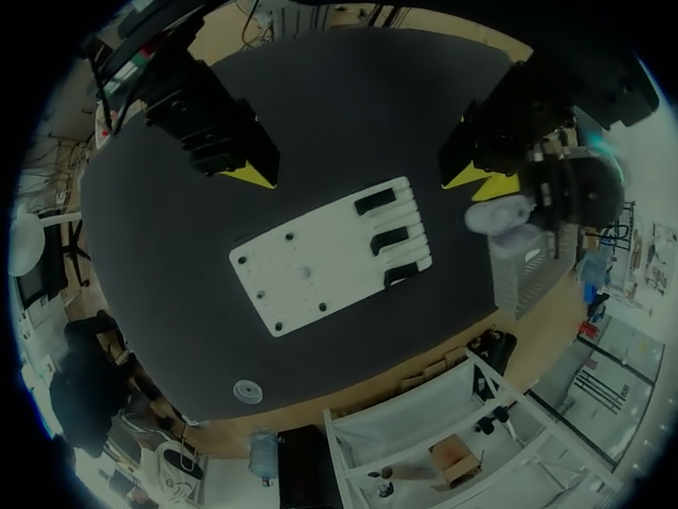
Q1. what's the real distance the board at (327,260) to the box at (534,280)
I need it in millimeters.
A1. Just about 528 millimetres.

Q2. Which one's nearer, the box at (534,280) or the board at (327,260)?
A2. That would be the board.

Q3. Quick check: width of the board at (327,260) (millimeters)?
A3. 159 millimetres or so.

